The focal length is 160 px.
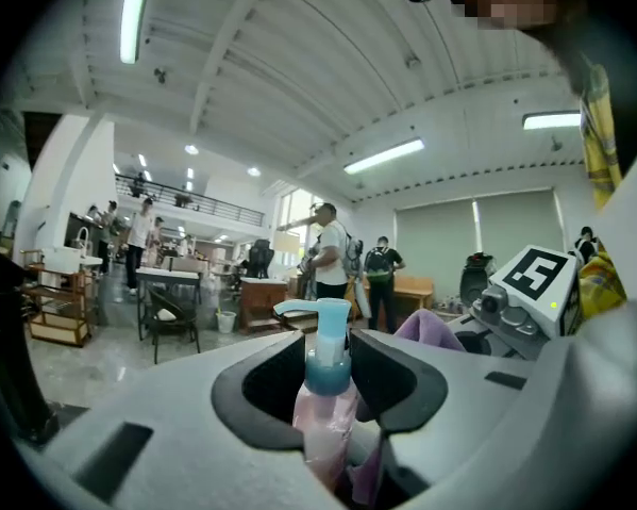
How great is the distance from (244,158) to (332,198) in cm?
211.1

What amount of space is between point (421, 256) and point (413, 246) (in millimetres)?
281

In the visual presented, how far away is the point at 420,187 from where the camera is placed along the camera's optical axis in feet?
9.721

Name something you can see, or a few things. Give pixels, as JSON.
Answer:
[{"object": "dispenser", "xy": [325, 389]}, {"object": "cloth", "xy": [428, 327]}]

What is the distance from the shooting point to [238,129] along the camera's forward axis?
191.4cm

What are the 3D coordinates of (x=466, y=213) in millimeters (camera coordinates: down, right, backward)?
(-801, 2865, -2389)

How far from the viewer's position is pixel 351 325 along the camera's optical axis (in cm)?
283.0

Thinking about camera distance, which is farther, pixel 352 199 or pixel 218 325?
pixel 352 199

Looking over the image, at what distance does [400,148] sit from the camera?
1648 mm

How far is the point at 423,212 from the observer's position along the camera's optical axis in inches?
119.37

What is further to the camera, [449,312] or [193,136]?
[449,312]

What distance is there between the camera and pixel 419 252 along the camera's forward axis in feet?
10.033

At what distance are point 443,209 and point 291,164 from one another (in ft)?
10.447

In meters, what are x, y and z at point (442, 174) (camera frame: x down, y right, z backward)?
(-1.527, 2.336, -2.365)

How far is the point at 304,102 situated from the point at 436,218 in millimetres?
3137

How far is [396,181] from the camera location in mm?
2968

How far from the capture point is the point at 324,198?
11.673 feet

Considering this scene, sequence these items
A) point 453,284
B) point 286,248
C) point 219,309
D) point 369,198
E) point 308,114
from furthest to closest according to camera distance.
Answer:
point 286,248 > point 369,198 > point 453,284 > point 219,309 > point 308,114
